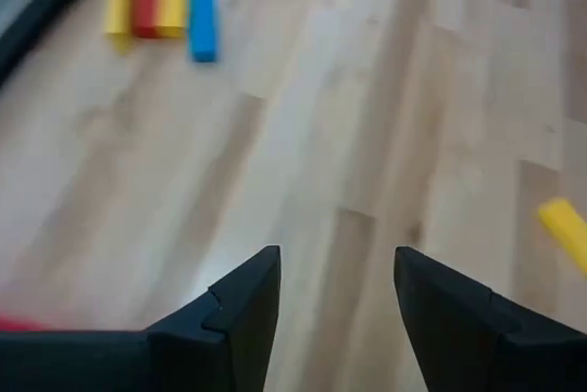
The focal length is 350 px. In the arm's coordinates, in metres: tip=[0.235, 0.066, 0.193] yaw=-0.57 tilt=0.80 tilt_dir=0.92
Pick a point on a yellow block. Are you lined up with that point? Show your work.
Yellow block: pixel (574, 234)
Going straight down, the gripper lands at: (300, 325)
Gap right in the picture ≈ 0.253 m
Gap up in the picture ≈ 0.079 m
Picture right, in the arm's axes = (cos(yaw), sin(yaw)) = (cos(-0.57), sin(-0.57)) = (0.842, -0.540)
Picture up, in the arm's axes = (-sin(yaw), cos(yaw)) = (0.540, 0.842)
Move = gap right × picture right + gap up × picture up = 0.253 × (0.842, -0.540) + 0.079 × (0.540, 0.842) = (0.256, -0.070) m
Target = tip + move = (0.235, 0.066) + (0.256, -0.070) = (0.491, -0.004) m
Length of the move = √(0.256² + (-0.070)²) = 0.265 m
Lined up (within 0.02 m)? 0.265 ≥ 0.02, so no
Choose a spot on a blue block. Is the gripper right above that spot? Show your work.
Blue block: pixel (207, 56)
Going straight down, the gripper lands at: (300, 325)
Gap right in the picture ≈ -0.094 m
Gap up in the picture ≈ 0.243 m
Picture right, in the arm's axes = (cos(yaw), sin(yaw)) = (cos(-0.57), sin(-0.57)) = (0.842, -0.540)
Picture up, in the arm's axes = (-sin(yaw), cos(yaw)) = (0.540, 0.842)
Move = gap right × picture right + gap up × picture up = -0.094 × (0.842, -0.540) + 0.243 × (0.540, 0.842) = (0.052, 0.255) m
Target = tip + move = (0.235, 0.066) + (0.052, 0.255) = (0.287, 0.321) m
Length of the move = √(0.052² + 0.255²) = 0.260 m
Lined up (within 0.02 m)? 0.260 ≥ 0.02, so no
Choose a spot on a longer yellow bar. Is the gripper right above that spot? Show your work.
Longer yellow bar: pixel (173, 28)
Going straight down, the gripper lands at: (300, 325)
Gap right in the picture ≈ -0.129 m
Gap up in the picture ≈ 0.269 m
Picture right, in the arm's axes = (cos(yaw), sin(yaw)) = (cos(-0.57), sin(-0.57)) = (0.842, -0.540)
Picture up, in the arm's axes = (-sin(yaw), cos(yaw)) = (0.540, 0.842)
Move = gap right × picture right + gap up × picture up = -0.129 × (0.842, -0.540) + 0.269 × (0.540, 0.842) = (0.037, 0.296) m
Target = tip + move = (0.235, 0.066) + (0.037, 0.296) = (0.272, 0.362) m
Length of the move = √(0.037² + 0.296²) = 0.298 m
Lined up (within 0.02 m)? 0.298 ≥ 0.02, so no
